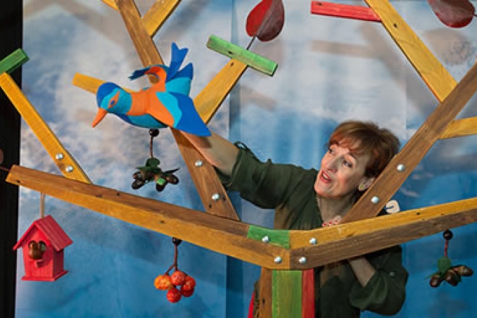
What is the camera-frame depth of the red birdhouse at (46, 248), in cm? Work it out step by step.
Edges: (46, 215), (46, 281)
Actual size across the view ≈ 15.9 cm
Apparent size = 281 - 215 = 66 px
Focal length ≈ 670 px
Depth = focal length · actual size / apparent size = 670 · 15.9 / 66 = 161.4 cm
